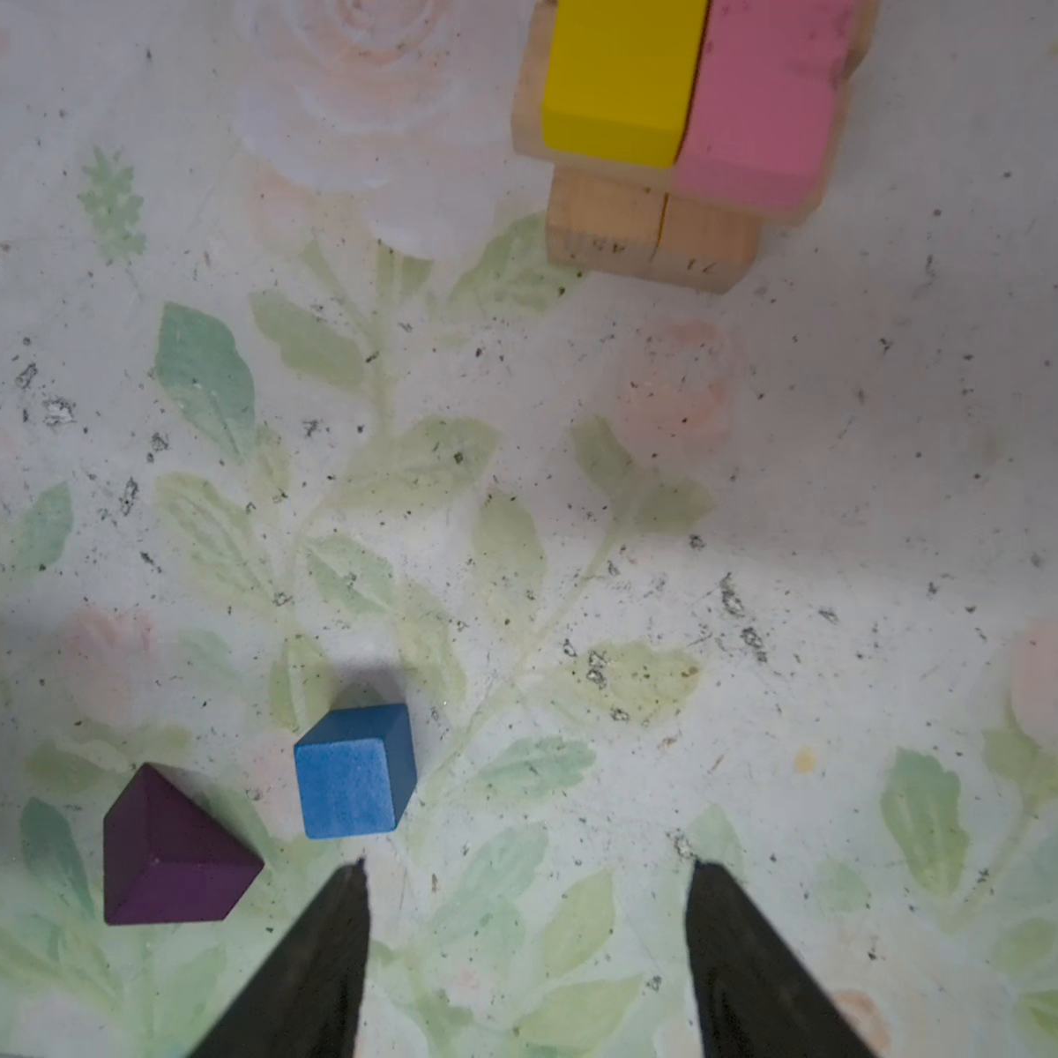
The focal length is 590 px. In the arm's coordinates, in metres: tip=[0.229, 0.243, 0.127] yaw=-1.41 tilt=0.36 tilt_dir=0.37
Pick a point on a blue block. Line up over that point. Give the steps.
Blue block: at (353, 755)
Going straight down, the gripper lands at: (548, 670)
Error right in the image ≈ -0.060 m
Error up in the image ≈ -0.018 m
Image right, in the arm's axes = (cos(yaw), sin(yaw)) = (cos(-1.41), sin(-1.41)) = (0.160, -0.987)
Image up, in the arm's axes = (-sin(yaw), cos(yaw)) = (0.987, 0.160)
Move = error right · image right + error up · image up = -0.060 · (0.160, -0.987) + (-0.018) · (0.987, 0.160) = (-0.027, 0.056) m
Goal = tip + move = (0.229, 0.243) + (-0.027, 0.056) = (0.202, 0.299) m
Length of the move = √((-0.027)² + 0.056²) = 0.062 m
Lined up to begin with (within 0.02 m)? 0.062 ≥ 0.02, so no
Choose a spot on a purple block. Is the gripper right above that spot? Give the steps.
Purple block: at (177, 868)
Going straight down, the gripper lands at: (548, 670)
Error right in the image ≈ -0.124 m
Error up in the image ≈ -0.058 m
Image right, in the arm's axes = (cos(yaw), sin(yaw)) = (cos(-1.41), sin(-1.41)) = (0.160, -0.987)
Image up, in the arm's axes = (-sin(yaw), cos(yaw)) = (0.987, 0.160)
Move = error right · image right + error up · image up = -0.124 · (0.160, -0.987) + (-0.058) · (0.987, 0.160) = (-0.077, 0.113) m
Goal = tip + move = (0.229, 0.243) + (-0.077, 0.113) = (0.152, 0.356) m
Length of the move = √((-0.077)² + 0.113²) = 0.137 m
Lined up (within 0.02 m)? 0.137 ≥ 0.02, so no
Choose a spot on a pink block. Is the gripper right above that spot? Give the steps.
Pink block: at (777, 46)
Going straight down, the gripper lands at: (548, 670)
Error right in the image ≈ 0.048 m
Error up in the image ≈ 0.142 m
Image right, in the arm's axes = (cos(yaw), sin(yaw)) = (cos(-1.41), sin(-1.41)) = (0.160, -0.987)
Image up, in the arm's axes = (-sin(yaw), cos(yaw)) = (0.987, 0.160)
Move = error right · image right + error up · image up = 0.048 · (0.160, -0.987) + 0.142 · (0.987, 0.160) = (0.148, -0.025) m
Goal = tip + move = (0.229, 0.243) + (0.148, -0.025) = (0.377, 0.218) m
Length of the move = √(0.148² + (-0.025)²) = 0.150 m
Lined up (within 0.02 m)? 0.150 ≥ 0.02, so no
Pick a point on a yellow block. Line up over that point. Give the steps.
Yellow block: at (624, 49)
Going straight down, the gripper lands at: (548, 670)
Error right in the image ≈ 0.018 m
Error up in the image ≈ 0.143 m
Image right, in the arm's axes = (cos(yaw), sin(yaw)) = (cos(-1.41), sin(-1.41)) = (0.160, -0.987)
Image up, in the arm's axes = (-sin(yaw), cos(yaw)) = (0.987, 0.160)
Move = error right · image right + error up · image up = 0.018 · (0.160, -0.987) + 0.143 · (0.987, 0.160) = (0.144, 0.005) m
Goal = tip + move = (0.229, 0.243) + (0.144, 0.005) = (0.373, 0.248) m
Length of the move = √(0.144² + 0.005²) = 0.144 m
Lined up to begin with (within 0.02 m)? 0.144 ≥ 0.02, so no
